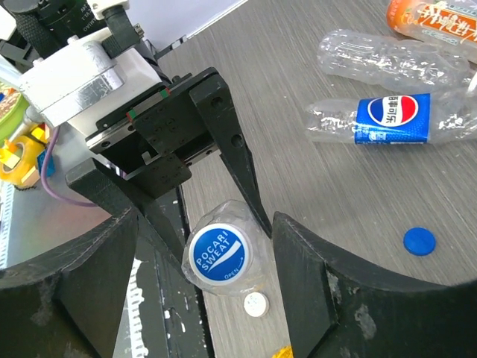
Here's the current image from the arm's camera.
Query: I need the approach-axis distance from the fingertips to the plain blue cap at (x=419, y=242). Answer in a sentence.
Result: Counting only the direction the gripper points, the plain blue cap at (x=419, y=242) is ahead of the jaw tips by 89 millimetres.
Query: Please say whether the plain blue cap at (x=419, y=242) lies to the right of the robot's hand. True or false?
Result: true
